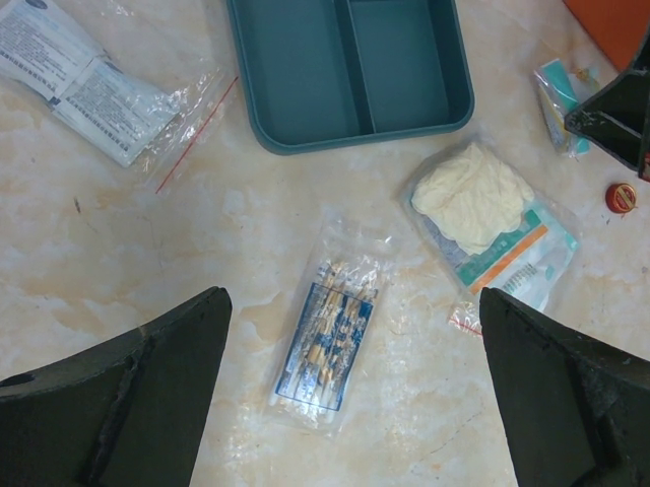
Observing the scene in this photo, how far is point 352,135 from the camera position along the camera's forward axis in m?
0.306

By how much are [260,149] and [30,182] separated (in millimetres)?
133

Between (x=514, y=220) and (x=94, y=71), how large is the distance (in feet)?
0.973

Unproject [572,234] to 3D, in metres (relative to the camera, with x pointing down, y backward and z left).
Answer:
(-0.007, -0.347, -0.204)

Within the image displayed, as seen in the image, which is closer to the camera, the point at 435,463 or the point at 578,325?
the point at 435,463

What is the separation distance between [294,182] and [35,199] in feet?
0.495

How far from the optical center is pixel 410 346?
1.019 feet

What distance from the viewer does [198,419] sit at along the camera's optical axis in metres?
0.122

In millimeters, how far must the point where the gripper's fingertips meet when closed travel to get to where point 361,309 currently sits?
152

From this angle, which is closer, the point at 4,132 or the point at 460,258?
the point at 4,132

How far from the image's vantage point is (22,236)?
0.258 m

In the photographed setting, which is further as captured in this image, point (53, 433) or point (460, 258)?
point (460, 258)

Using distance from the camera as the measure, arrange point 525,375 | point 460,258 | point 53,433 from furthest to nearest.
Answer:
point 460,258
point 525,375
point 53,433

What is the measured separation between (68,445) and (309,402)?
0.735ft

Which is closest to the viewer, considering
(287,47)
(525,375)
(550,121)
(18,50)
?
(525,375)

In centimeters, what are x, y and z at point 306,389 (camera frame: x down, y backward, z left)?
(9.2, -27.9, 1.1)

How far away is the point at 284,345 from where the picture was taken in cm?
29.0

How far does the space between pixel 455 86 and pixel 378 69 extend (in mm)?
58

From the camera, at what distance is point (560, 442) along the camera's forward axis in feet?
0.291

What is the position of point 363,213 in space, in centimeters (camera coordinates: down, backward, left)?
(-2.1, -30.6, -2.7)

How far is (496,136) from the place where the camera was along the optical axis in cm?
33.5

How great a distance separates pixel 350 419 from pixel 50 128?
0.261 metres

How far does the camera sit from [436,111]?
0.321 meters

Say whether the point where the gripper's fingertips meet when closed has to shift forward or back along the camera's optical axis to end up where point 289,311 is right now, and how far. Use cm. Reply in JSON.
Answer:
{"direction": "forward", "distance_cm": 14.3}

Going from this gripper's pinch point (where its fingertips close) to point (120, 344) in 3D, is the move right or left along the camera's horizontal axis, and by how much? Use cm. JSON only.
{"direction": "left", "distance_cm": 5.4}

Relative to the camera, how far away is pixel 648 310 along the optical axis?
1.195 feet

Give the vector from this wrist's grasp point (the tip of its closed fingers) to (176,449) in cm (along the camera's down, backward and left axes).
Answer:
(3.1, 4.1, 4.6)
